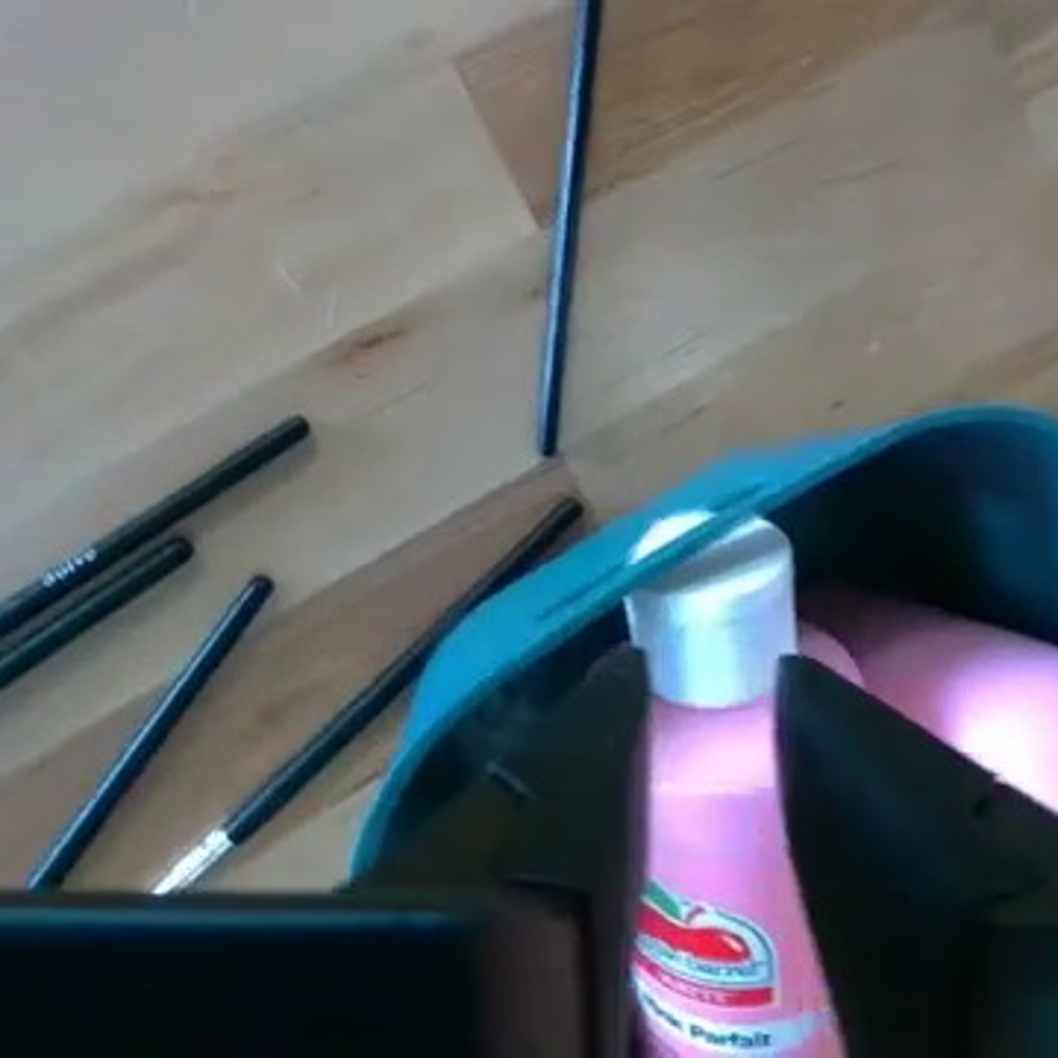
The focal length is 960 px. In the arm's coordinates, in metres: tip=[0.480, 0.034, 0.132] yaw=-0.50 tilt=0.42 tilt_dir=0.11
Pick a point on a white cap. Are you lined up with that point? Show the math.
White cap: pixel (715, 612)
Where the gripper would land: (496, 568)
Error right in the image ≈ 0.008 m
Error up in the image ≈ 0.008 m, after correcting for the viewing angle (in raw pixels, the point is below the landing spot)
Image right, in the arm's axes = (cos(yaw), sin(yaw)) = (cos(-0.50), sin(-0.50)) = (0.878, -0.479)
Image up, in the arm's axes = (-sin(yaw), cos(yaw)) = (0.479, 0.878)
Move = error right × image right + error up × image up = 0.008 × (0.878, -0.479) + 0.008 × (0.479, 0.878) = (0.011, 0.003) m
Goal = tip + move = (0.480, 0.034) + (0.011, 0.003) = (0.491, 0.037) m
Distance to move = √(0.011² + 0.003²) = 0.011 m
Lined up (within 0.02 m)? 0.011 < 0.02, so yes
